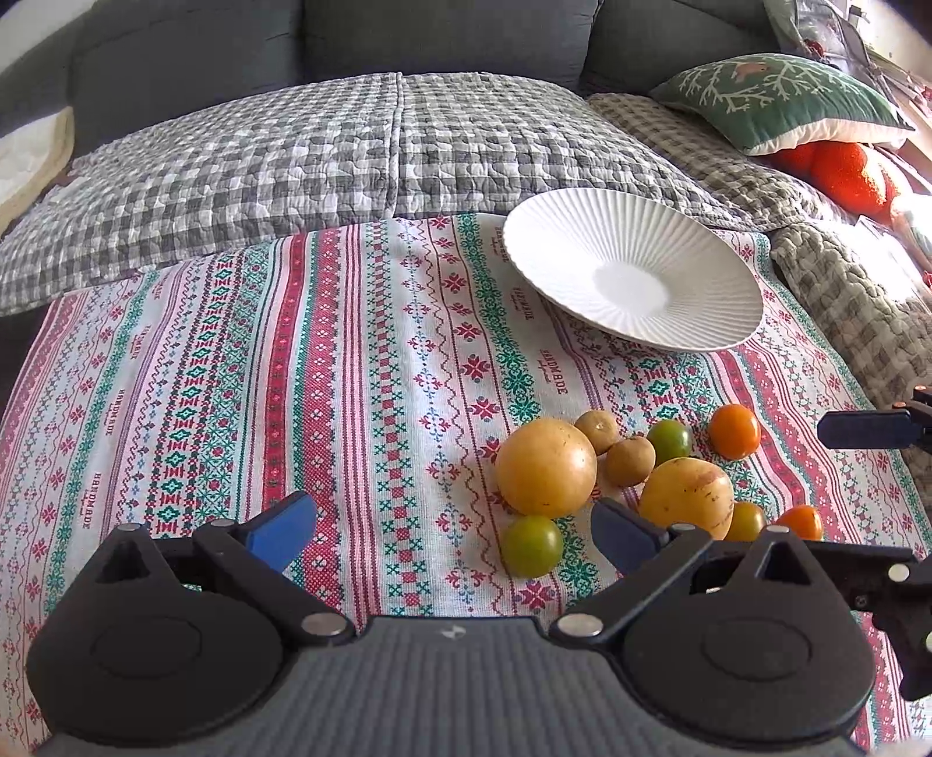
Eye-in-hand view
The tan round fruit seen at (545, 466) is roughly 4.9 centimetres across.
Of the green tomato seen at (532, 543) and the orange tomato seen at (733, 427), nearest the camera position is the green tomato.
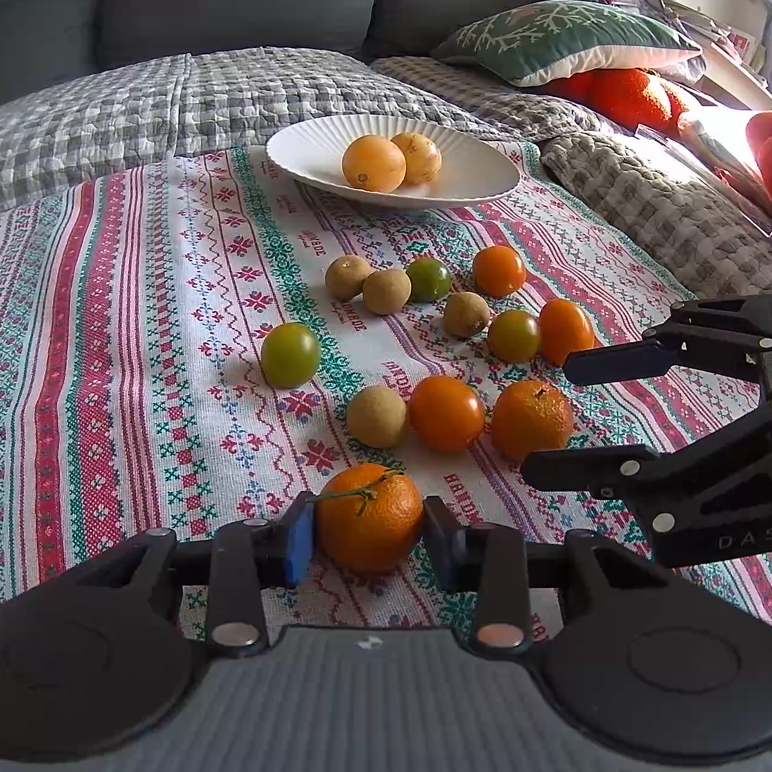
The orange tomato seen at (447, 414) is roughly 3.4 centimetres across.
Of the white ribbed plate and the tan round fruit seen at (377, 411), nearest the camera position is the tan round fruit.
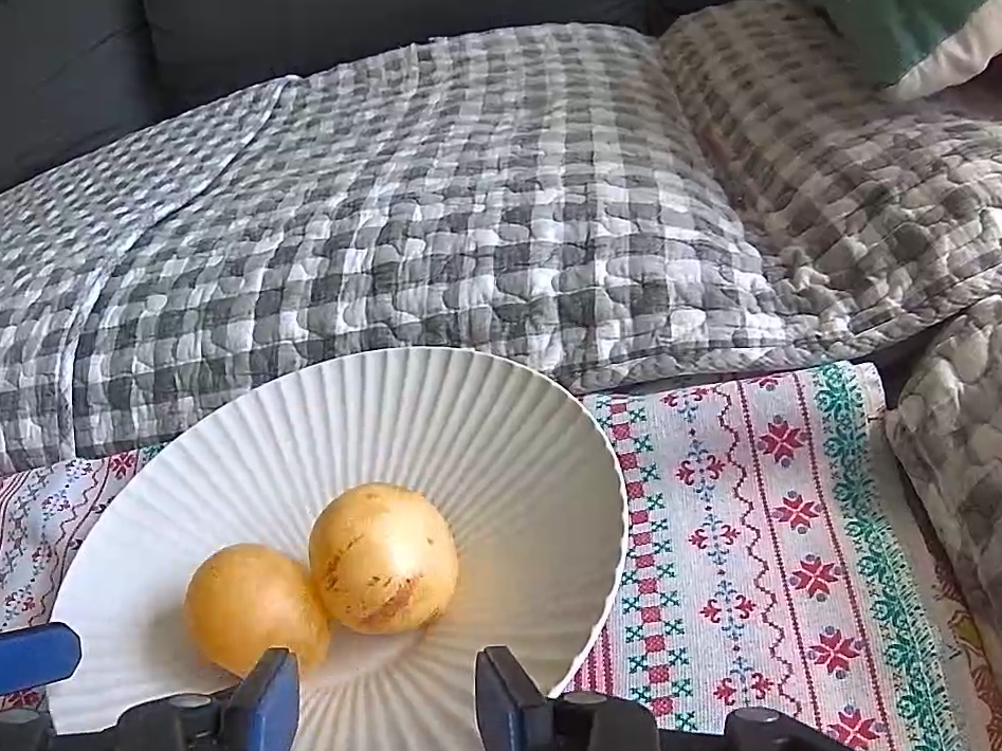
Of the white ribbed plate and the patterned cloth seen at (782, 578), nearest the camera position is the patterned cloth.
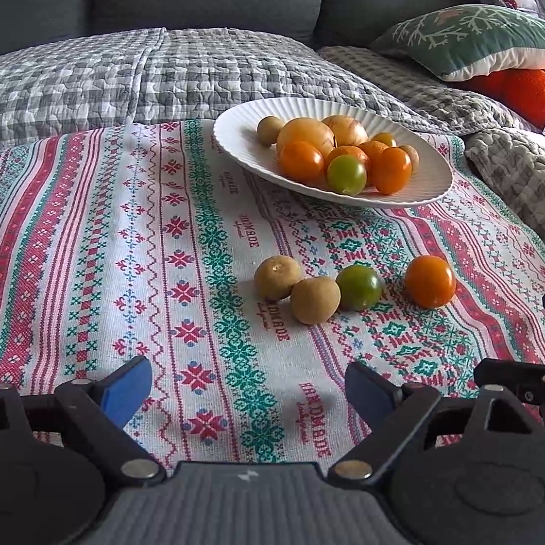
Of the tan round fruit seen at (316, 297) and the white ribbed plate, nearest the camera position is the tan round fruit.
